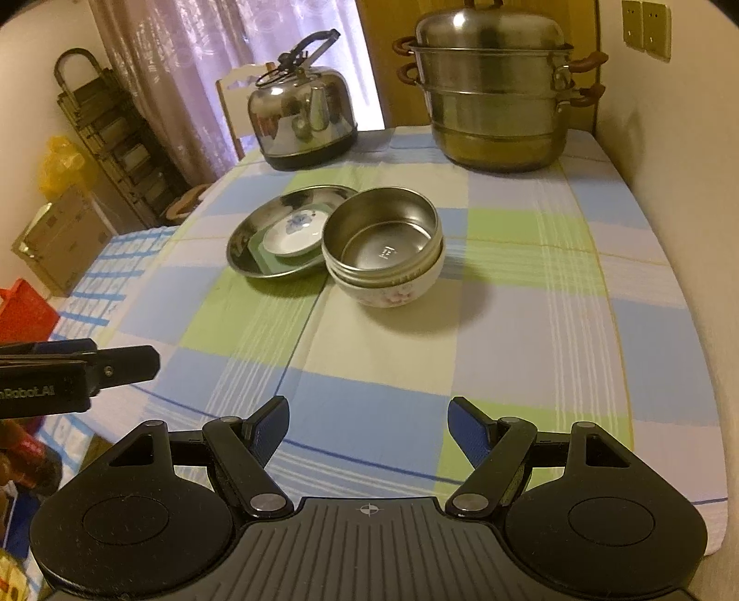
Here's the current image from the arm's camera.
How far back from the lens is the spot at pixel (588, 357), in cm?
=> Looks like 28.3 cm.
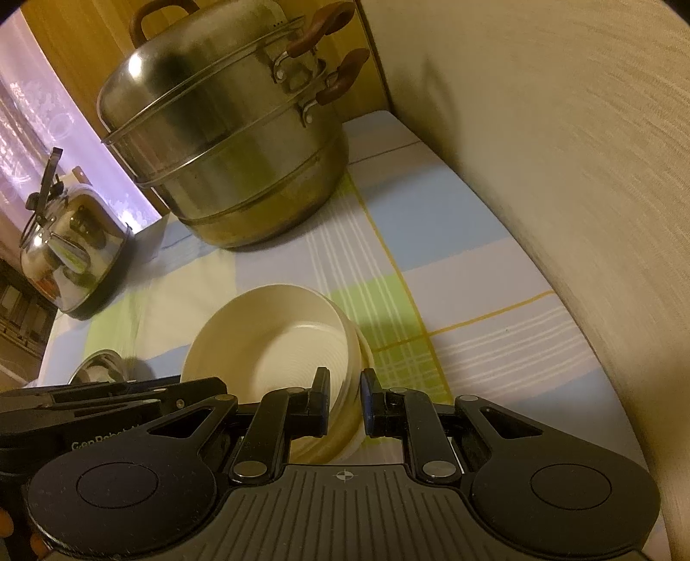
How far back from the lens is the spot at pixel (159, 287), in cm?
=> Looks like 43.2 cm.
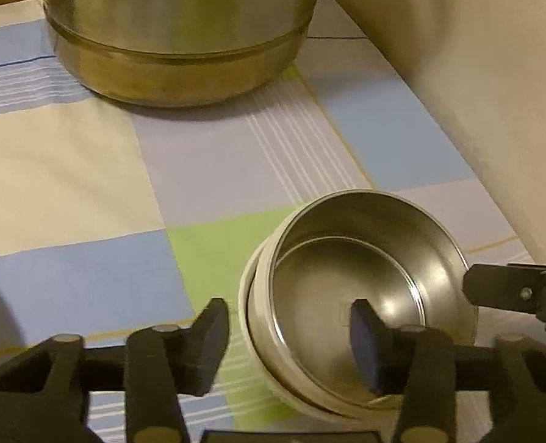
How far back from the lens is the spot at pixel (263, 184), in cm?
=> Looks like 35.6 cm.
